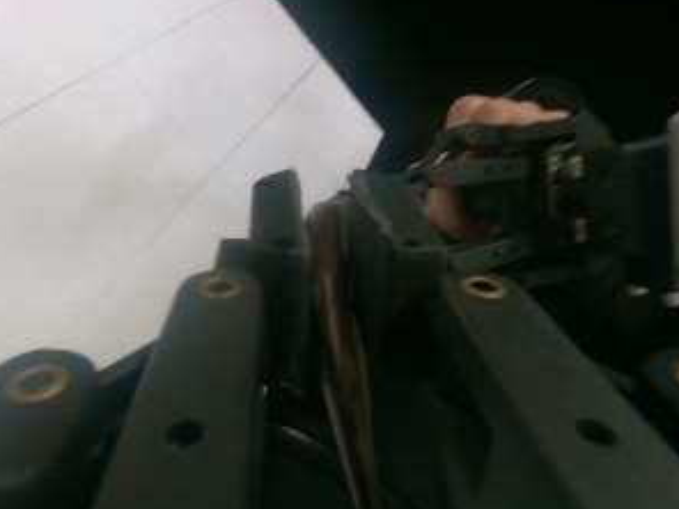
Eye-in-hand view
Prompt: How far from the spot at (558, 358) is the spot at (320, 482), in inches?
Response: Straight line: 10.6 inches.

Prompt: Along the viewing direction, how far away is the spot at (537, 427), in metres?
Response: About 0.055 metres from the camera.

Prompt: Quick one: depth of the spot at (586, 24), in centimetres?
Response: 105.7 centimetres or so.

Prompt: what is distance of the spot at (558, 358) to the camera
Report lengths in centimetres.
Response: It's about 6.7 centimetres away.

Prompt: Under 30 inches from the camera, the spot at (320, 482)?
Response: yes

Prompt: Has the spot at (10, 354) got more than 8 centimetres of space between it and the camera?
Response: yes

